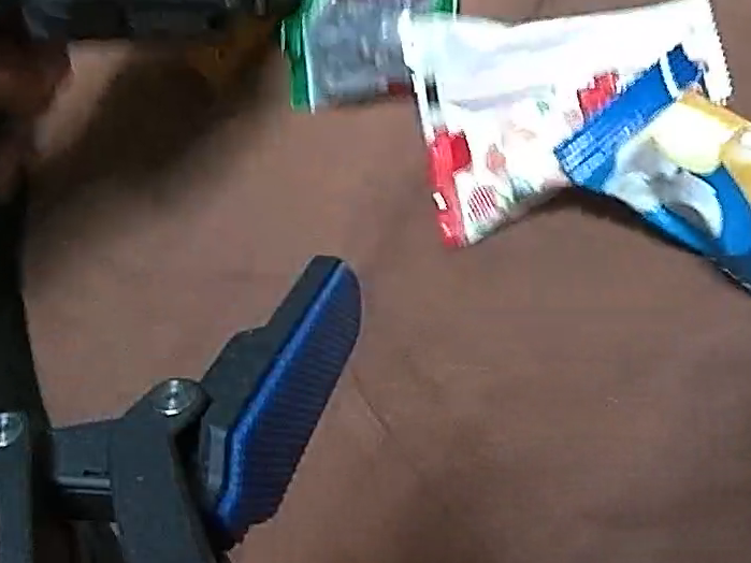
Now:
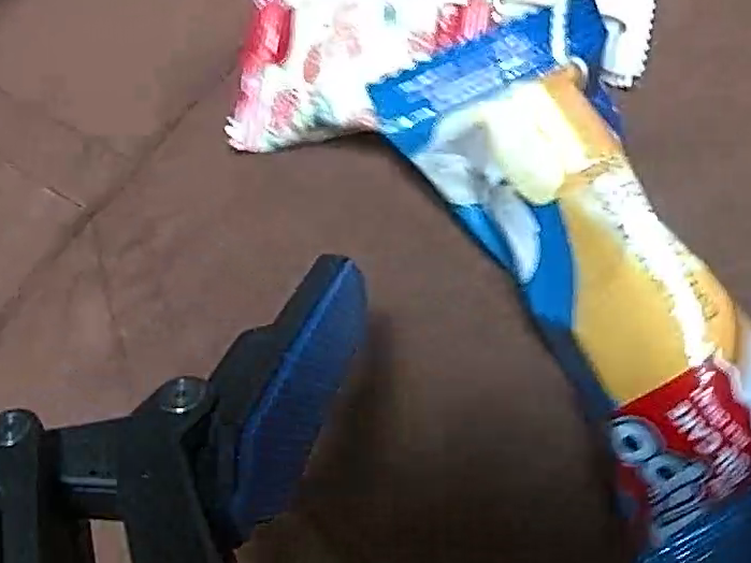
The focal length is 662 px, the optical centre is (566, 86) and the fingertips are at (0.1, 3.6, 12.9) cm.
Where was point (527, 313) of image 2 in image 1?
[721, 272]
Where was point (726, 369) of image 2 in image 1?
out of view
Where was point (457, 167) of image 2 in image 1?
[638, 181]
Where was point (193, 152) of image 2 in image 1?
[412, 261]
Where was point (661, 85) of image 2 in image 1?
[748, 97]
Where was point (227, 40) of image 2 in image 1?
[410, 173]
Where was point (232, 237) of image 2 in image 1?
[468, 316]
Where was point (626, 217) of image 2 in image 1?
out of view
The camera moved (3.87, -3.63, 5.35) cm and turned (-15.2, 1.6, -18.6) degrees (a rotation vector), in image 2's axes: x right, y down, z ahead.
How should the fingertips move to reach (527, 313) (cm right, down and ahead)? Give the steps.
In image 1: (721, 272)
Lens distortion: small
Without the rotation = (721, 272) rotated by (15.2, -1.6, 18.6) degrees = (659, 128)
Parallax in y = 128 - 313 = -185 px
Pixels from centre = 128 - 86 = 42 px
Depth = (focal length * move down - pixels from centre * move ahead) / parallax = (662 * (-3.63) - 42 * 5.35) / (-185) = (-2403.06 - 224.7) / (-185) = -2627.76 / (-185) = 14.2 cm
Right of the camera ≈ -0.9 cm
Down from the camera ≈ 5.1 cm
Offset = (right, down, depth) - fingertips = (-0.9, 5.1, 14.2) - (0.1, 3.6, 12.9) = (-1.0, 1.5, 1.3) cm
Would closing now pinch that exact spot? maybe
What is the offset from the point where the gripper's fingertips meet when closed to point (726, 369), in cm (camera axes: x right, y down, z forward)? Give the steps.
In image 1: out of view, so can't triangulate
Estimated depth ≈ 11.3 cm
Right of the camera ≈ 3.0 cm
Down from the camera ≈ 5.3 cm
Offset = (right, down, depth) - fingertips = (3.0, 5.3, 11.3) - (0.1, 3.6, 12.9) = (2.9, 1.7, -1.6) cm
Would closing now pinch that exact spot? maybe
